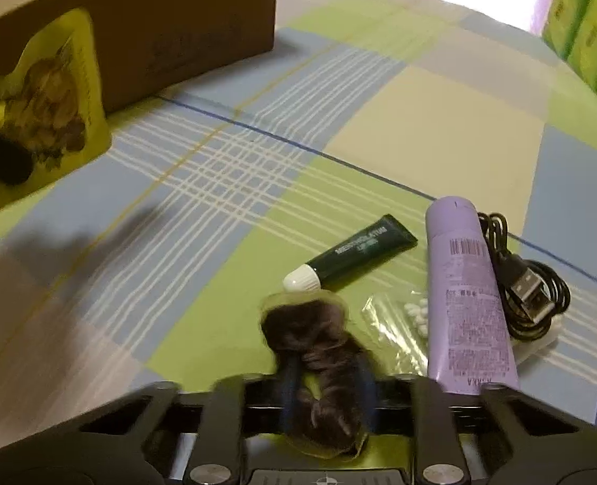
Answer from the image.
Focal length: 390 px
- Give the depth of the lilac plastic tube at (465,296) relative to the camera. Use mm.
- Maybe 161 mm.
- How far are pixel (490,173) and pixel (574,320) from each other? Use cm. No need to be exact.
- About 13 cm apart.
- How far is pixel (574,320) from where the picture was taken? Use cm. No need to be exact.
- The camera is 20 cm from pixel (574,320).
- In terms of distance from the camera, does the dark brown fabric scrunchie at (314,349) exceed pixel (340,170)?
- No
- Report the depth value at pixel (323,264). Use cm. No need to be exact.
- The depth is 20 cm.
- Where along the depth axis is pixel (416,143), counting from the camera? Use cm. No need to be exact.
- About 28 cm.
